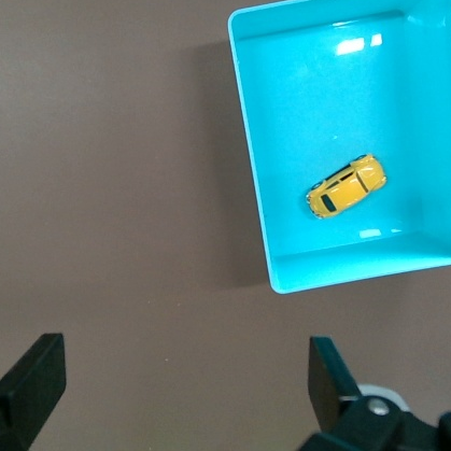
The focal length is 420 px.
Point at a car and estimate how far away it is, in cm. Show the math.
Pixel: (344, 185)
Opposite edges: (311, 210), (381, 165)
Apparent span = √((381 - 311)² + (210 - 165)²) = 83 px
Actual span ≈ 10.6 cm
Distance = focal length × actual span / apparent span = 420 × 10.6 / 83 = 53.6 cm
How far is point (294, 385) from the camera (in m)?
0.624
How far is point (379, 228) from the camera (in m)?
0.577
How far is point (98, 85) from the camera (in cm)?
54.5
